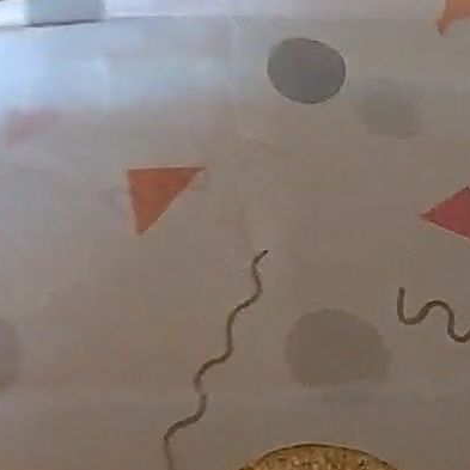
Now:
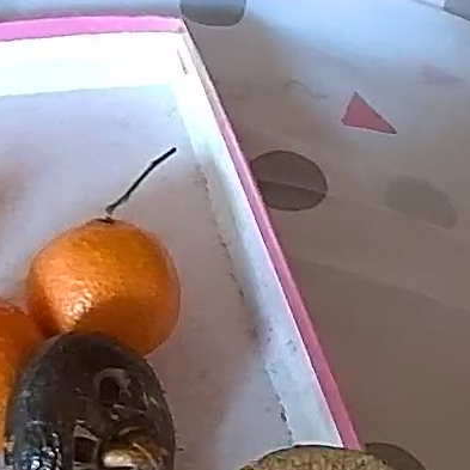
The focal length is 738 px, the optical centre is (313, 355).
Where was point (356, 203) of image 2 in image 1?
out of view
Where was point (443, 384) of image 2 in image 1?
out of view
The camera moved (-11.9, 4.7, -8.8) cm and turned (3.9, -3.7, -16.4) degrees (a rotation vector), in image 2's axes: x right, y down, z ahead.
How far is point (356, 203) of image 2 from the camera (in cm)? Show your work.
Same point in image 1: out of view, so can't triangulate
Depth ≈ 26.2 cm
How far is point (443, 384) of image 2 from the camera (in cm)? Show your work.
Same point in image 1: out of view, so can't triangulate
Depth ≈ 22.7 cm
